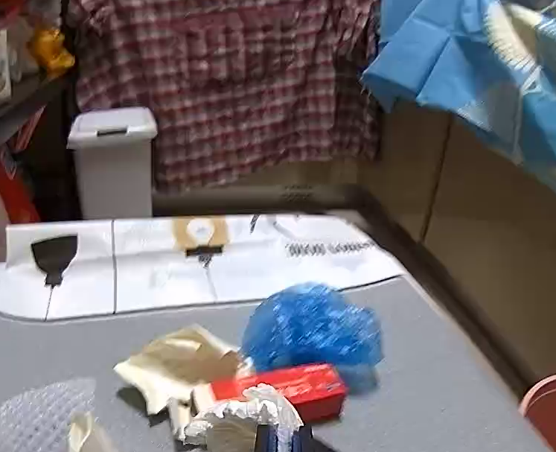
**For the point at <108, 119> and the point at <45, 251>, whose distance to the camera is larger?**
point at <108, 119>

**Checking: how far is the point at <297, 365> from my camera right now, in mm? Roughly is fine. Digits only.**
328

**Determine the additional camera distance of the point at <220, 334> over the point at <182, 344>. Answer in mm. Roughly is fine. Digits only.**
74

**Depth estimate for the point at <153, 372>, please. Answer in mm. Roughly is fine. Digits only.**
311

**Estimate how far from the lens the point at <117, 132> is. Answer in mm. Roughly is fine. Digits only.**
904

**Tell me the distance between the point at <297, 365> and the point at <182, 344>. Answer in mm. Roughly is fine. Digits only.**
87

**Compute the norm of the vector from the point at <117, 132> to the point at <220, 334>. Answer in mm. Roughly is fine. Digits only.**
662

